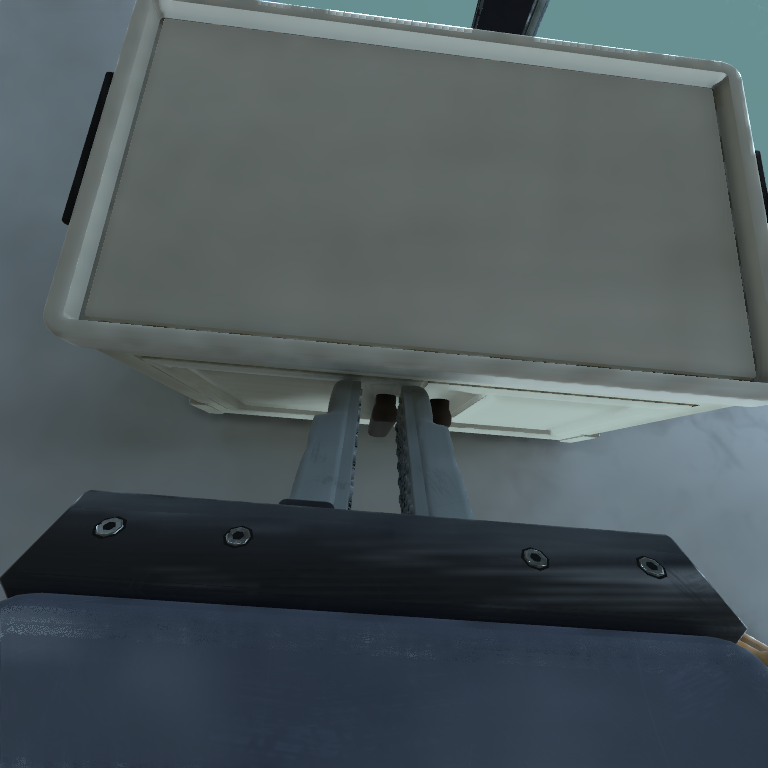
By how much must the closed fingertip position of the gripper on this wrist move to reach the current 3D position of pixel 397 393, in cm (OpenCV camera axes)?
(0.8, -0.4, 1.4)

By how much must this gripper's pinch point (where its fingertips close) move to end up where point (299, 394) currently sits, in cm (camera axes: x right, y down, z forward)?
(-4.0, -0.3, 3.6)

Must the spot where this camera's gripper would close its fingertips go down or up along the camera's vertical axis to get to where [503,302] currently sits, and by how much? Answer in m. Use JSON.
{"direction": "up", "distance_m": 0.038}

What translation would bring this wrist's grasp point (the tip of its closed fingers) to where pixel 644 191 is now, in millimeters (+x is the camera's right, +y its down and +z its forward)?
(107, -86, 0)

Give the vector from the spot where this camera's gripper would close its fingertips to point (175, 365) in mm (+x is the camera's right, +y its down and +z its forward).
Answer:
(-79, -16, -6)

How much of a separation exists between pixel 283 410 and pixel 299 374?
0.102m

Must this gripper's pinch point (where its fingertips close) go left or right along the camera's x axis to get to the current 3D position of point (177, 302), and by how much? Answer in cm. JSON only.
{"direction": "left", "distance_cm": 6.9}

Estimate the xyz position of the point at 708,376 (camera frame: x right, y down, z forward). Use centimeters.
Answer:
(11.9, -0.3, 14.9)

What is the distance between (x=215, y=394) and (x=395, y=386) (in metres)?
0.105

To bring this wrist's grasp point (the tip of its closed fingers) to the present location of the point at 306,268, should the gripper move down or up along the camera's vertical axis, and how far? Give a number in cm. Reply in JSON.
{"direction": "up", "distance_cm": 5.0}

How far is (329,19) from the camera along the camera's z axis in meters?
0.168

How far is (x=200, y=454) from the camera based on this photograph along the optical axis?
0.276 m

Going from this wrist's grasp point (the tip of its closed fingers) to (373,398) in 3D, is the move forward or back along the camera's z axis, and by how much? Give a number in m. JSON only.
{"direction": "forward", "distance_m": 0.028}

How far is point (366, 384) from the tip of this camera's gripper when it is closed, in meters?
0.010

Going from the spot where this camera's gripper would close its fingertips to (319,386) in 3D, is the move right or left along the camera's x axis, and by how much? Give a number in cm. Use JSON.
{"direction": "left", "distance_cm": 2.7}

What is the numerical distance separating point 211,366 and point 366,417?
0.112 meters

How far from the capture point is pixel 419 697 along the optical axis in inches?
1.88

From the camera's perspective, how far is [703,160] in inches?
6.69

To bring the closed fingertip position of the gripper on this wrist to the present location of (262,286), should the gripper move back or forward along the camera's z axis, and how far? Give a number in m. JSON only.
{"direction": "back", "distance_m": 0.021}

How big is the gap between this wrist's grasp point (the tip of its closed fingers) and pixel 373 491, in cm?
13.2
